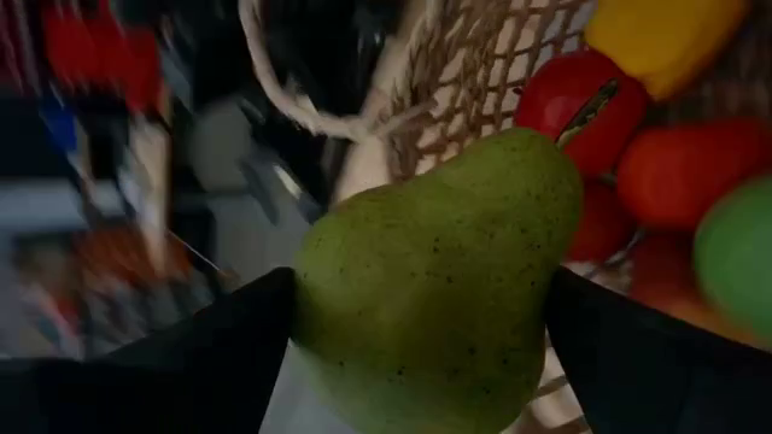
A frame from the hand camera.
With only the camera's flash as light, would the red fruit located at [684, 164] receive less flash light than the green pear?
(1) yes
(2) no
1
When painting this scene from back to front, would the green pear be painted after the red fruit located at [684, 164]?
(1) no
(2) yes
2
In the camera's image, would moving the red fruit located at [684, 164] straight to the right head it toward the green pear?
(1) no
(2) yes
1
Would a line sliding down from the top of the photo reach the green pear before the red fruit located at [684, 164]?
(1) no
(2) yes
1
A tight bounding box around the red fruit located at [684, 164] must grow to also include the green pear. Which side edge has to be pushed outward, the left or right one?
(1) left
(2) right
1
